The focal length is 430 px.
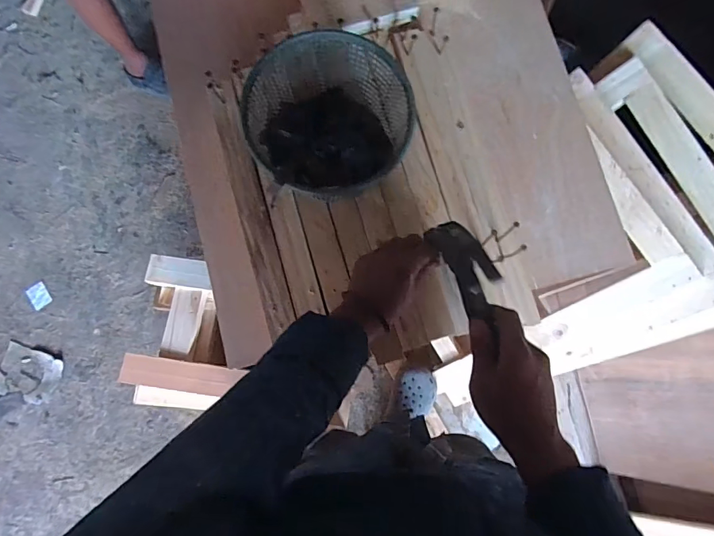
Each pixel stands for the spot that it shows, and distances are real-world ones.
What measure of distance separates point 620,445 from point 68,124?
6.241ft

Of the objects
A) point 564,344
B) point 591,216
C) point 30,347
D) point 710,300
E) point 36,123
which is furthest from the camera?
point 36,123

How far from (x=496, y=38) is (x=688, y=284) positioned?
595 mm

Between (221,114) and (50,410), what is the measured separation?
1.118 metres

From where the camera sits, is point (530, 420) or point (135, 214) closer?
point (530, 420)

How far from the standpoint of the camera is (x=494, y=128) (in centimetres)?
64.4

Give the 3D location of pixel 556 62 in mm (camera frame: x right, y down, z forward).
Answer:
(301, -308, 649)

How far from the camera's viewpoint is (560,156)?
2.065 feet

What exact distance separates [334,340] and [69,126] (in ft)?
4.842

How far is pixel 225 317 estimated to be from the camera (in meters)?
0.582

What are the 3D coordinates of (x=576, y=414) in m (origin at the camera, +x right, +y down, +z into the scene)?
(0.619, 0.412, 1.213)

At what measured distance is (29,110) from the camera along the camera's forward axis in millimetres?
1431

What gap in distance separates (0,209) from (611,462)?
1.932 metres

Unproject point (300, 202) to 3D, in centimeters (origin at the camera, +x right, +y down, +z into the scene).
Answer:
(-7.2, -8.3, 55.2)

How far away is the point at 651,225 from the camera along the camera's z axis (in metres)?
0.829

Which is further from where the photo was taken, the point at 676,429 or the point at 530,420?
the point at 676,429

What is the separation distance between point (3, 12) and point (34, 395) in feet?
4.515

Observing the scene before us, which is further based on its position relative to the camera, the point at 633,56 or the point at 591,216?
the point at 633,56

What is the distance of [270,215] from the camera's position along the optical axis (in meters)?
0.549

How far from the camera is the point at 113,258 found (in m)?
1.331

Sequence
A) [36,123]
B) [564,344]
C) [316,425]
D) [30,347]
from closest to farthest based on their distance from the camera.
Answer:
[316,425] < [564,344] < [30,347] < [36,123]

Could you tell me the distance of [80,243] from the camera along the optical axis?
4.391 feet

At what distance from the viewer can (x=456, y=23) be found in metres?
0.673
